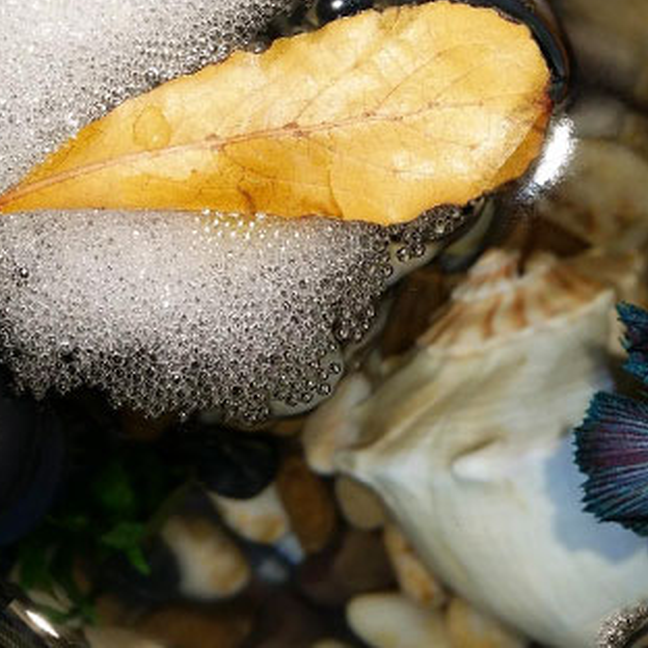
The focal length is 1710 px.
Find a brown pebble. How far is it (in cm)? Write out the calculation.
Location: (306, 503)
Edges: (289, 455), (322, 547)
Apparent size = √((322 − 289)² + (547 − 455)²) = 98 px
Actual size ≈ 1.4 cm
Distance = focal length × actual size ÷ apparent size = 1710 × 1.4 ÷ 98 = 24.4 cm
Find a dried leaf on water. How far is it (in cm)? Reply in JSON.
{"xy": [318, 127], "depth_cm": 22.3}
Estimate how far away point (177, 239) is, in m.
0.232
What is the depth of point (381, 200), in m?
0.226
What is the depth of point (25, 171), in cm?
23.3
